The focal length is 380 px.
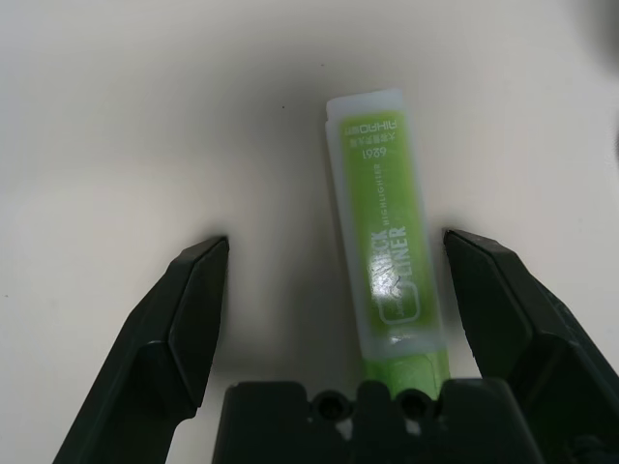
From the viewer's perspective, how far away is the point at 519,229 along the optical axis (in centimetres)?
11.5

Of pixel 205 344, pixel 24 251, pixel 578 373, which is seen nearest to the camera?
pixel 578 373

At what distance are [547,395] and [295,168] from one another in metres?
0.085

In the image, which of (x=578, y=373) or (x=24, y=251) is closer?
(x=578, y=373)

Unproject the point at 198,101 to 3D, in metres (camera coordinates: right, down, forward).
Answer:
(-0.034, -0.041, 0.117)

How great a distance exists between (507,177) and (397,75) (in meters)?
0.045

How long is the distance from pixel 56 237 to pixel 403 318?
0.111 m

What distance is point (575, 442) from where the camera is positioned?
0.204 ft

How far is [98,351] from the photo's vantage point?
0.121 m

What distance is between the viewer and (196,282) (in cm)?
9.4

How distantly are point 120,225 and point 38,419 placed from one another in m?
0.069

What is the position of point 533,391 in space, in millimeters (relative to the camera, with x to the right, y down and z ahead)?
(47, 33, 79)

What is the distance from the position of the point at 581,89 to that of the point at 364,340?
0.099 m

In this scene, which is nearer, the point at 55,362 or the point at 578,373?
the point at 578,373

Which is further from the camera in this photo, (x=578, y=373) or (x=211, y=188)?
(x=211, y=188)

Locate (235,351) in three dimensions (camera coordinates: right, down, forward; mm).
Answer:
(-23, 37, 121)

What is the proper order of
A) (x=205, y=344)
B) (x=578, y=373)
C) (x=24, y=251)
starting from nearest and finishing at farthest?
(x=578, y=373), (x=205, y=344), (x=24, y=251)

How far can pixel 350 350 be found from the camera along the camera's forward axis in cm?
12.1

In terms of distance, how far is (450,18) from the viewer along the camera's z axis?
4.50 inches

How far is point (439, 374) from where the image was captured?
0.112m

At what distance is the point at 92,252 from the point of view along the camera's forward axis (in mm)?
120

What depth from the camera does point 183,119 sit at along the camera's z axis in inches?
4.63

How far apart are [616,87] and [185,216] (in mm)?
135
